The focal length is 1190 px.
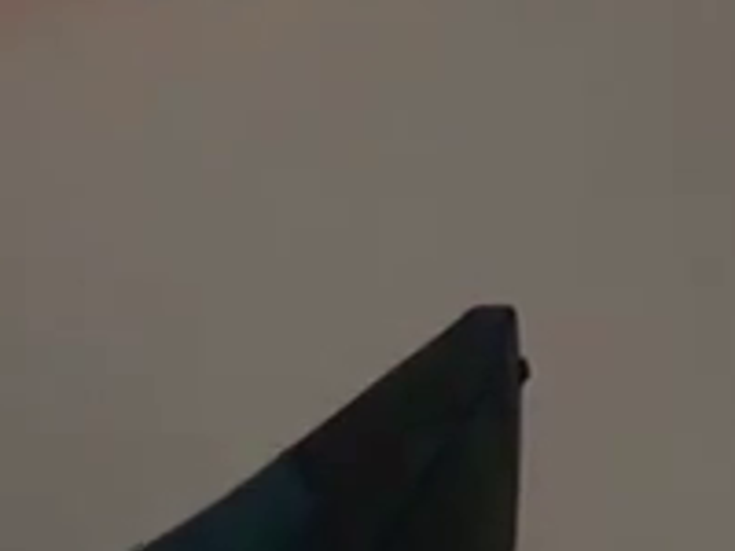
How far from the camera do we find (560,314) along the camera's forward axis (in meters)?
0.314

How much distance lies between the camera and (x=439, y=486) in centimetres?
7.5

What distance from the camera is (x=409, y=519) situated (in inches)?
2.73

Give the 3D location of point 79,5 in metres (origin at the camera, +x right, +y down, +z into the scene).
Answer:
(-0.072, -0.070, 0.323)

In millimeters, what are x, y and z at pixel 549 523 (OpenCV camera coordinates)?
(44, 59, 288)

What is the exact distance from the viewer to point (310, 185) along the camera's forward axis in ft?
1.030

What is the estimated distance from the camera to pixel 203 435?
28.0 cm

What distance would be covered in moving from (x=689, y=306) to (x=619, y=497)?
0.060 m

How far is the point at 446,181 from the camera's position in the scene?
0.324m

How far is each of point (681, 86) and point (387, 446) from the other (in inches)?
11.95

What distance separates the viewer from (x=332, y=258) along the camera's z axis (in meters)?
0.307

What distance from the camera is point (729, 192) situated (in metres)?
0.344

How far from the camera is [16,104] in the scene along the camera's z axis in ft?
1.006

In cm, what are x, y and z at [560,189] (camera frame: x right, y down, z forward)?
(5.4, -2.4, 33.1)

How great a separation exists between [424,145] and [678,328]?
86 millimetres
